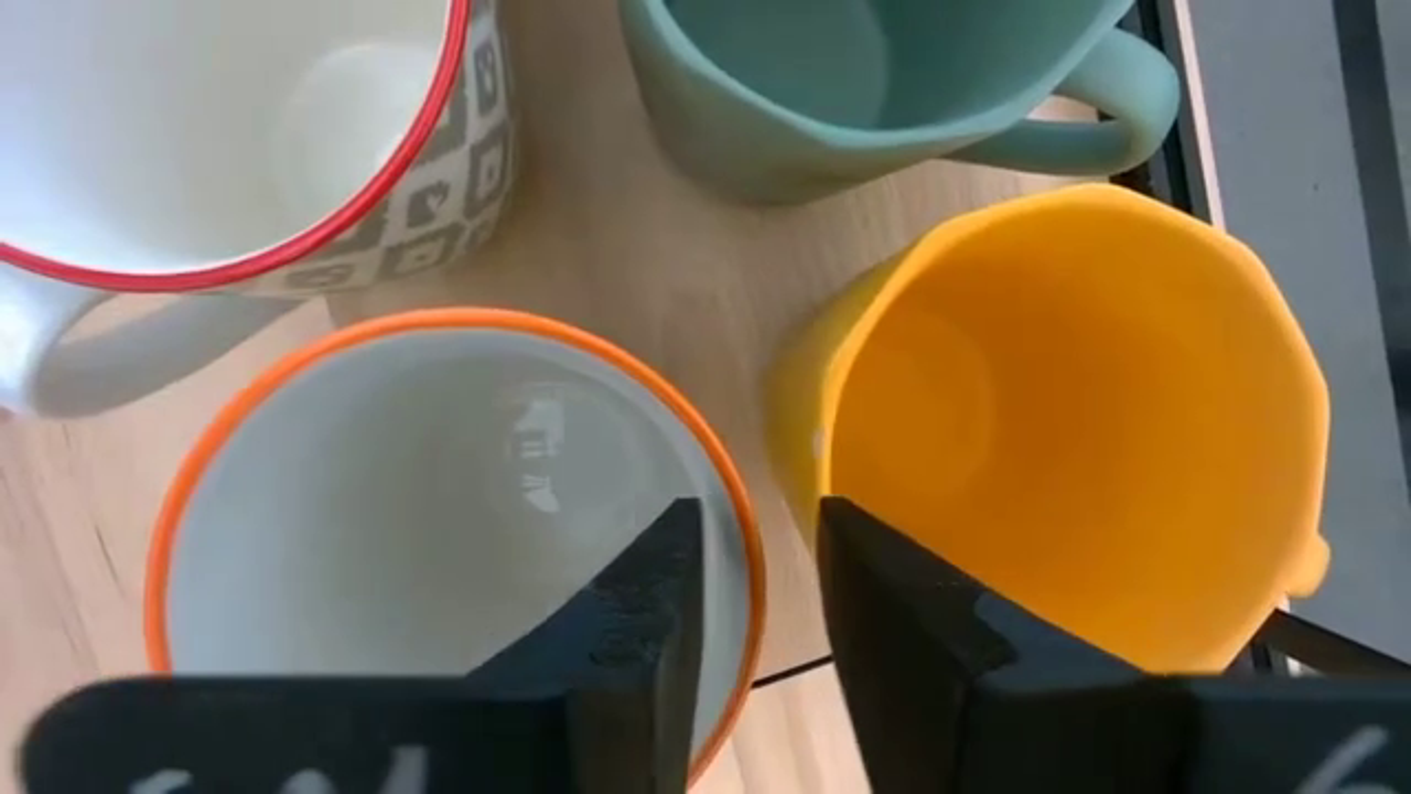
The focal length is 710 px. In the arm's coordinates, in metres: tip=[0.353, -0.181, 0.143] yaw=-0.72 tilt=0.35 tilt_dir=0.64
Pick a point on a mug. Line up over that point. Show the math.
Mug: at (1050, 393)
Spot straight below the gripper: (712, 454)
Error right in the image ≈ 0.083 m
Error up in the image ≈ 0.018 m
Image right, in the arm's axes = (cos(yaw), sin(yaw)) = (cos(-0.72), sin(-0.72)) = (0.752, -0.659)
Image up, in the arm's axes = (-sin(yaw), cos(yaw)) = (0.659, 0.752)
Move = error right * image right + error up * image up = 0.083 * (0.752, -0.659) + 0.018 * (0.659, 0.752) = (0.074, -0.041) m
Target = tip + move = (0.353, -0.181) + (0.074, -0.041) = (0.427, -0.222) m
Length of the move = sqrt(0.074^2 + (-0.041)^2) = 0.085 m
Lined up before moving (within 0.02 m)? 0.085 >= 0.02, so no
